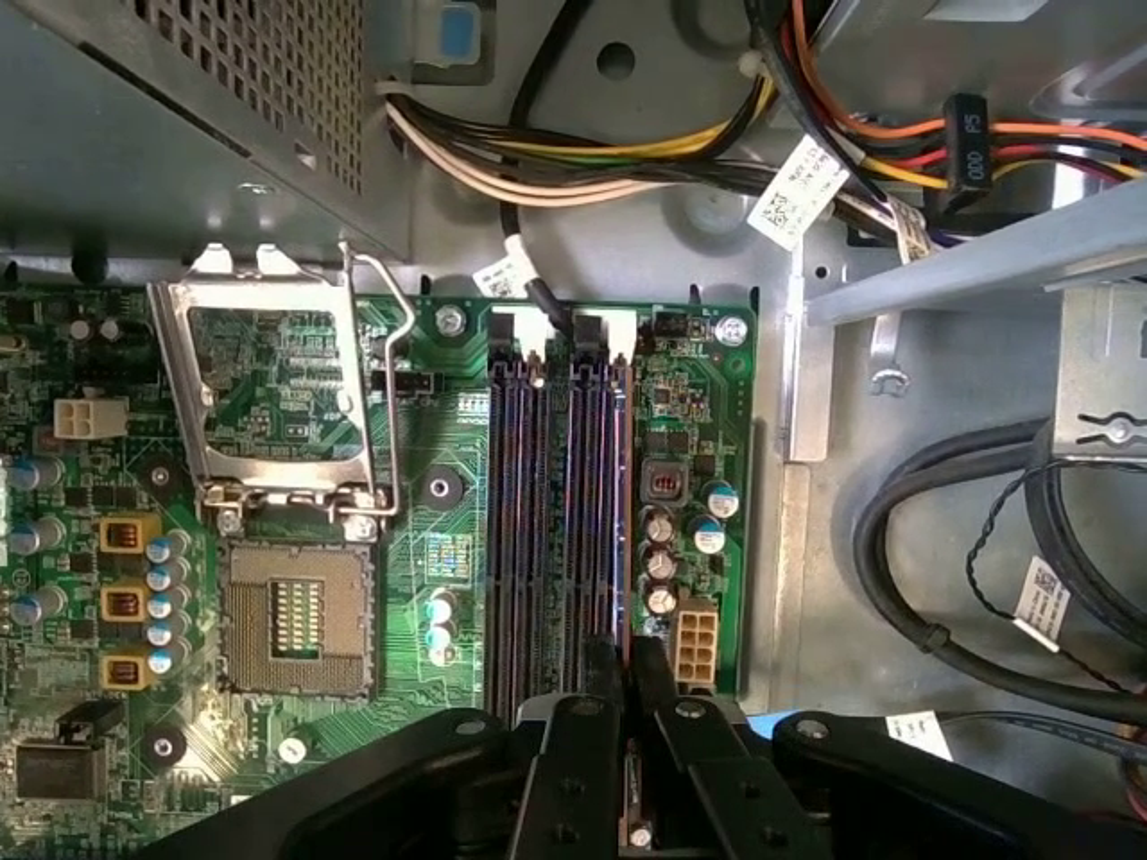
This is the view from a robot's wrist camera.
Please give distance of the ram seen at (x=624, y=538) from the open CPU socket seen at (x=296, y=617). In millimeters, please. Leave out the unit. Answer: 91
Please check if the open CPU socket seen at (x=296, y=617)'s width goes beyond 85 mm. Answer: no
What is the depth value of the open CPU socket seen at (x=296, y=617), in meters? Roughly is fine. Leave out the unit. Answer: 0.19
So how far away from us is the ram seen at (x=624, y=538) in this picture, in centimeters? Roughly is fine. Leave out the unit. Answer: 18
